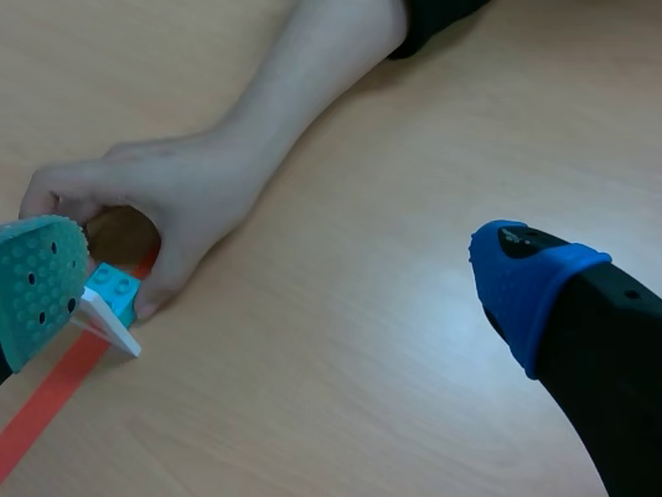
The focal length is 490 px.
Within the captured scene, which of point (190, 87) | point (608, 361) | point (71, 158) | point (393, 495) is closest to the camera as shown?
point (608, 361)

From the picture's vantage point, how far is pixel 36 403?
0.959 ft

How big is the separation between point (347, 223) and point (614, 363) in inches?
10.79

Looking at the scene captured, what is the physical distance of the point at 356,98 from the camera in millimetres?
394

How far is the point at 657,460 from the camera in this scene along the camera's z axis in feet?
0.229

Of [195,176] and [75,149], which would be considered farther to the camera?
[75,149]

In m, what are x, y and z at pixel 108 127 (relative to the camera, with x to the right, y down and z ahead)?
(-0.178, -0.097, 0.380)

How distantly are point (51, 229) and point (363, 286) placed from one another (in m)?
0.244

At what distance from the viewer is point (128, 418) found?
29.0 cm

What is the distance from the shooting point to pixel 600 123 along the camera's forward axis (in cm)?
38.6

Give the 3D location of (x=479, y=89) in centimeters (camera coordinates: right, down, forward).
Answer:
(12.4, -13.3, 40.0)

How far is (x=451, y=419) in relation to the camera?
0.958 ft

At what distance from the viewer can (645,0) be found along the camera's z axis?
17.66 inches

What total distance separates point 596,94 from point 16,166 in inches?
18.50

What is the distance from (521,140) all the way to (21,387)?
0.389m

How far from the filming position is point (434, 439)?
28.7 centimetres

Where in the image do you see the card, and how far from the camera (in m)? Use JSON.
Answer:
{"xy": [108, 326], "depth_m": 0.264}
